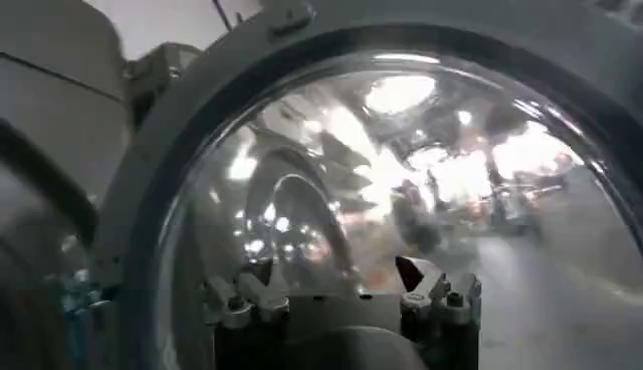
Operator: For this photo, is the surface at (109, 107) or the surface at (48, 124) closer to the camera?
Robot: The surface at (48, 124).
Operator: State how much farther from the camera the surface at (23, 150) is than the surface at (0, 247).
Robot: 4.3 cm.
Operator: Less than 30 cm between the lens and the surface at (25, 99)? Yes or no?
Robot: No.
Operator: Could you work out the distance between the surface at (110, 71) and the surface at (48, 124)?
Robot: 15.2 cm.
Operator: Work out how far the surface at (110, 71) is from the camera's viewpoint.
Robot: 49.5 cm.
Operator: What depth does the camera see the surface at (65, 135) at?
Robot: 39.5 cm.
